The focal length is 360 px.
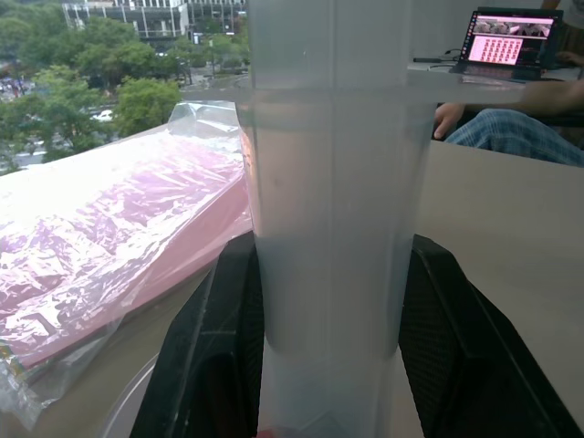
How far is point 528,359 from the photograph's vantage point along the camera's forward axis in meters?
0.060

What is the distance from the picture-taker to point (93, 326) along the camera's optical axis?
0.734 feet

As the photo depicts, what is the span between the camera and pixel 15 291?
0.813ft

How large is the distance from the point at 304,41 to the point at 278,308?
55 millimetres

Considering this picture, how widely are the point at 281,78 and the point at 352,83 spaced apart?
13 millimetres

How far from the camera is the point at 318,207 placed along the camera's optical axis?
6.9 centimetres

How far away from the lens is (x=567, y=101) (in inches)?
32.48

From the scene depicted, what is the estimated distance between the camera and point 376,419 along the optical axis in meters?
0.093

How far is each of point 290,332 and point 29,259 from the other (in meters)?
0.284

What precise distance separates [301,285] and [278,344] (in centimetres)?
2.0

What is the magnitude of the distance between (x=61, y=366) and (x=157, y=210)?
16.6 cm

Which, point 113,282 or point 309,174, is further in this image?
point 113,282

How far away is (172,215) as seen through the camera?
1.099ft

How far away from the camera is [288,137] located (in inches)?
2.61

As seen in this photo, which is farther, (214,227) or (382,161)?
(214,227)

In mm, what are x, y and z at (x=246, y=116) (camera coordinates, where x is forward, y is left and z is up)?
(70, 8, 20)

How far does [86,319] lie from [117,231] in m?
0.104

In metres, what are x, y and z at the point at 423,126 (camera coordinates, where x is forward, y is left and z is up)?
(0.065, -0.025, 0.017)

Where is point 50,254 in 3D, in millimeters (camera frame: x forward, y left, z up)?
(284, 193, -27)

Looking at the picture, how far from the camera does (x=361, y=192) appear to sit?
0.067 metres

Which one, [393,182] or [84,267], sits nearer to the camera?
[393,182]
